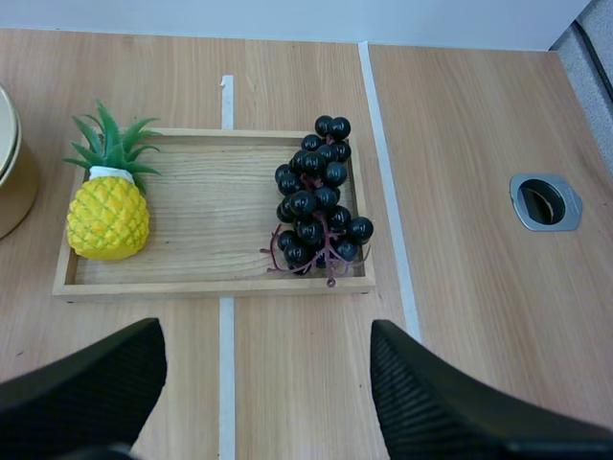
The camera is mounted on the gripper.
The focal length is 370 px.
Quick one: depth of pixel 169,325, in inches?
roughly 12 inches
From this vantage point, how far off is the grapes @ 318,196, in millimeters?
roughly 302 millimeters
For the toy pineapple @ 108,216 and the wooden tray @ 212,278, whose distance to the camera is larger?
the wooden tray
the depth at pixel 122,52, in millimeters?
roughly 413 millimeters
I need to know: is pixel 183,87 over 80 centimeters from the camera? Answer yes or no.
no
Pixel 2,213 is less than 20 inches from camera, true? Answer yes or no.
yes
